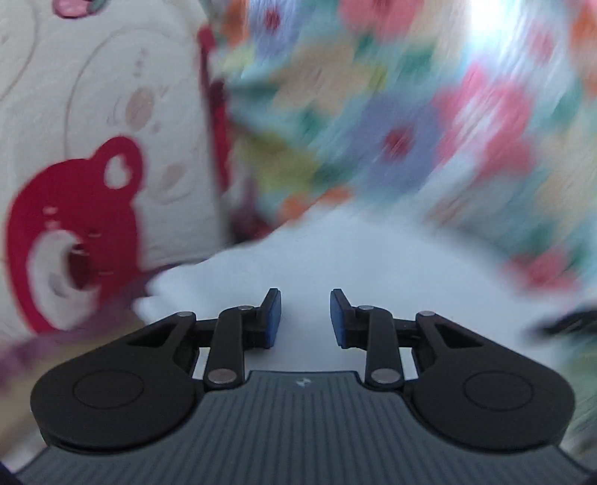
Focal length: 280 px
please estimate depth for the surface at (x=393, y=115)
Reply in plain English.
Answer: 365 millimeters from the camera.
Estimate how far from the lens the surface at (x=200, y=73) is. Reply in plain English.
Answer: Looks like 297 millimeters.
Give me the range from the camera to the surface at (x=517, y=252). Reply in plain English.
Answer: I'd estimate 290 millimeters.
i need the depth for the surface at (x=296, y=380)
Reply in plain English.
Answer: Its depth is about 63 millimeters.
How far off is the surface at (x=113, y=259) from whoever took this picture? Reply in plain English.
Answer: Around 268 millimeters.
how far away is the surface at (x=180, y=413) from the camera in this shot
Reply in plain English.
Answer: The depth is 49 millimeters.
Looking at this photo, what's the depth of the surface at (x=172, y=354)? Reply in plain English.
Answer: That's 68 millimeters.
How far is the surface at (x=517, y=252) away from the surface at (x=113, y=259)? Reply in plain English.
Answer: ~492 millimeters
